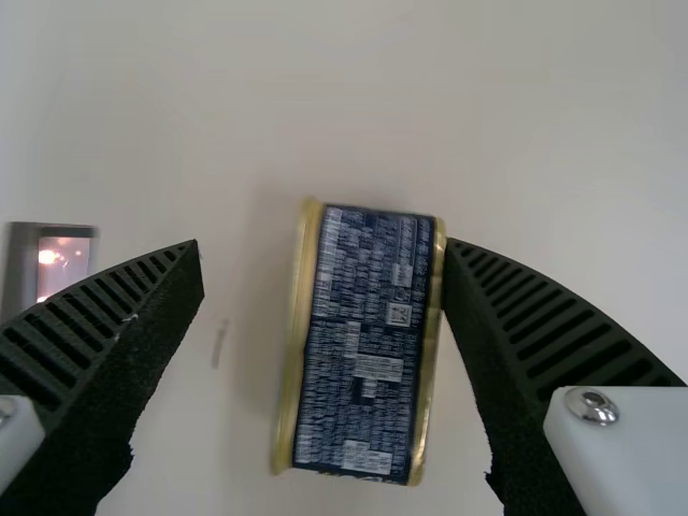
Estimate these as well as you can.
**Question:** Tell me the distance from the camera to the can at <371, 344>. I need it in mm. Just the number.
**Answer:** 131

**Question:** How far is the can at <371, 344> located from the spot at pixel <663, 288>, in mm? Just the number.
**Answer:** 167

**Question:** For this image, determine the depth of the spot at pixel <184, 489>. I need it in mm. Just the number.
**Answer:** 216

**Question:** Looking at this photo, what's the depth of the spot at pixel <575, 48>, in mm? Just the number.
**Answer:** 218

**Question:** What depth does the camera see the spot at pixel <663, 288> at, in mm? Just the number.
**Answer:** 205

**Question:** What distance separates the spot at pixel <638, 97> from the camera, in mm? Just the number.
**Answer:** 214

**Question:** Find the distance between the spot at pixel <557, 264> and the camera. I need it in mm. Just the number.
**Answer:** 210

